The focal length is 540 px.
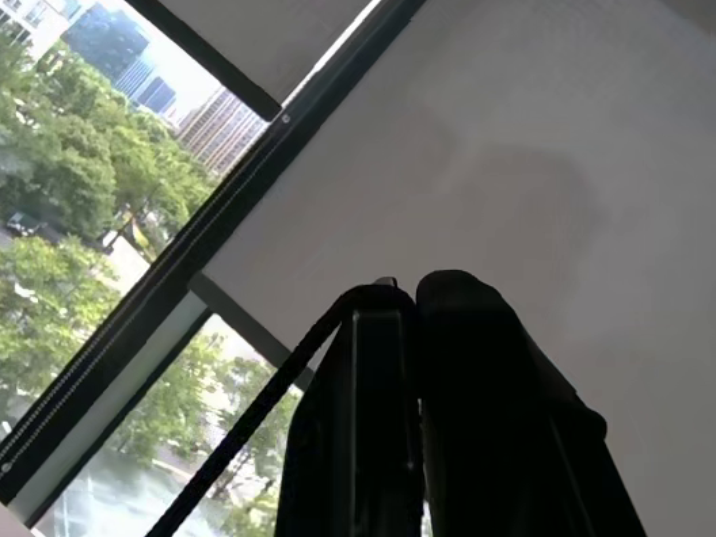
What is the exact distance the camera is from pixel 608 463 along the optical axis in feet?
0.199

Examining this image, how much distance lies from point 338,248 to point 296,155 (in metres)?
0.116

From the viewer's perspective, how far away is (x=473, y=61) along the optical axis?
1.994ft

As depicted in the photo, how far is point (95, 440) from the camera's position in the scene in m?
0.676

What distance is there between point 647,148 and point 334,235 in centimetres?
37.3

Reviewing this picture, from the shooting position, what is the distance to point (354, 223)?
1.977 feet

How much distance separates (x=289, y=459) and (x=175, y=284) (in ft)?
1.922

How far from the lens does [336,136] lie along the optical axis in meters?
0.605

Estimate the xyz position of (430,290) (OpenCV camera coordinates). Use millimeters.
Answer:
(12, 4, 87)

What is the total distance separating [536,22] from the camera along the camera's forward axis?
60.9 cm

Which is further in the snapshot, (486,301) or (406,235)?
(406,235)

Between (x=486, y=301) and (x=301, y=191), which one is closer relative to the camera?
(x=486, y=301)

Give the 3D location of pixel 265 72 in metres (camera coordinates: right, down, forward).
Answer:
(-0.105, -0.221, 0.599)

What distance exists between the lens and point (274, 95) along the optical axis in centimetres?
59.9

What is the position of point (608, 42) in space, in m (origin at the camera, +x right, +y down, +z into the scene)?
(0.289, -0.261, 0.610)

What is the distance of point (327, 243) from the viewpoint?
0.602 m

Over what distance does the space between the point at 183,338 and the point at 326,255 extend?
0.220m

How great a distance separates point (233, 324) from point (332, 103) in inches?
10.95

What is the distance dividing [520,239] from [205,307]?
0.381 m

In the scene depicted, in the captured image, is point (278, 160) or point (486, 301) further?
point (278, 160)

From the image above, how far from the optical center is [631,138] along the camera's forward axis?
1.999 feet
